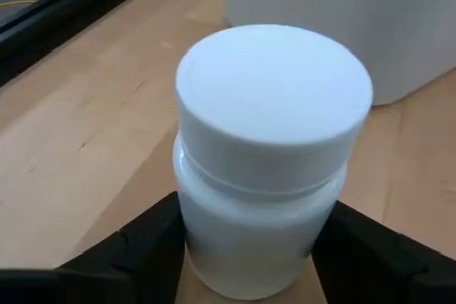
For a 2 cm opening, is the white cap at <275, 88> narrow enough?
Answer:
nope
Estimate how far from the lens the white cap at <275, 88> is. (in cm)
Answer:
5.8 cm
